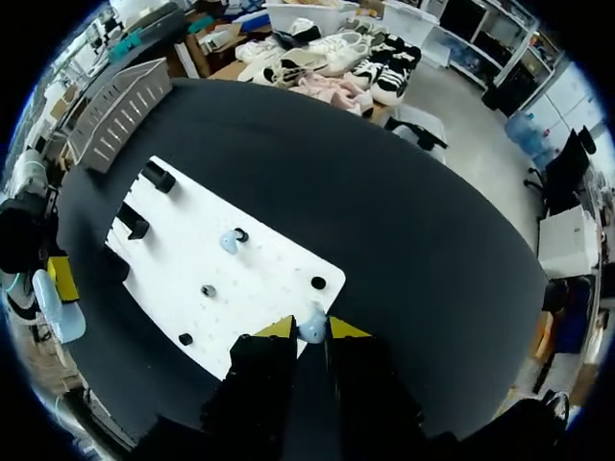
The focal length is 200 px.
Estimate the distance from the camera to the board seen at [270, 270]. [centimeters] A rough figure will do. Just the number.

17

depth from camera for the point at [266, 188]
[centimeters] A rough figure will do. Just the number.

20

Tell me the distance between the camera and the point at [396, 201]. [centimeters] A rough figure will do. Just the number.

19

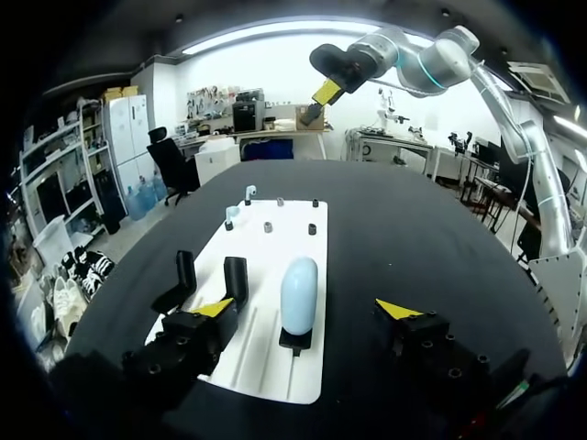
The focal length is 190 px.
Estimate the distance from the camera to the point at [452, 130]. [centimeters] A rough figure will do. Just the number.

233

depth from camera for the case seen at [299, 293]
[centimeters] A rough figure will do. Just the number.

12

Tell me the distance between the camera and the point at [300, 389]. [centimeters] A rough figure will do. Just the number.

10

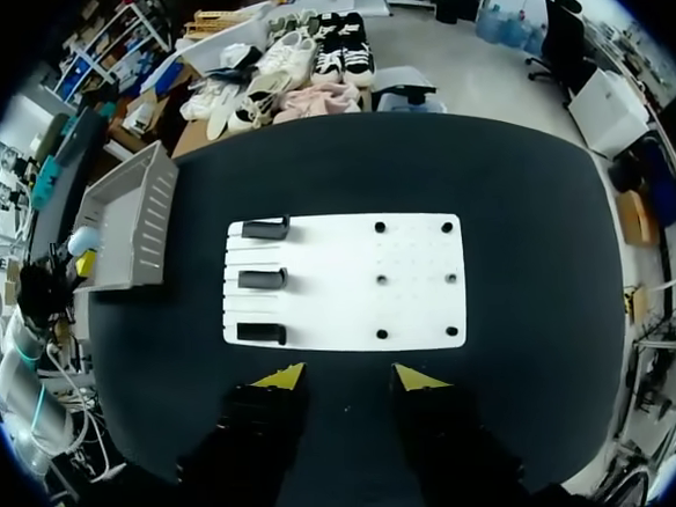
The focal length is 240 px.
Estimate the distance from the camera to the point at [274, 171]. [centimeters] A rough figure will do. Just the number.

33

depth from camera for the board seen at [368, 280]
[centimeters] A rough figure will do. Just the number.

27

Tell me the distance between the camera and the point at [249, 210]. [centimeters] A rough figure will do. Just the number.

32

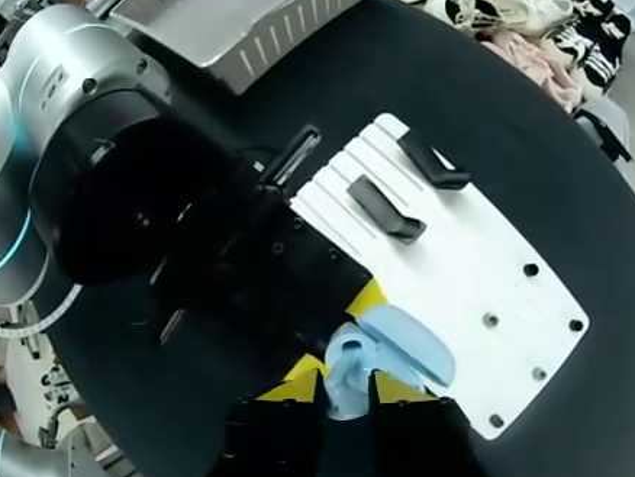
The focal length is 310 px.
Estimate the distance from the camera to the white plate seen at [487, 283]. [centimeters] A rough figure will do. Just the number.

23

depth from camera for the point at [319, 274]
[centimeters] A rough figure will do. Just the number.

13

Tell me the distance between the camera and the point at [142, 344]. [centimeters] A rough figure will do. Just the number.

29

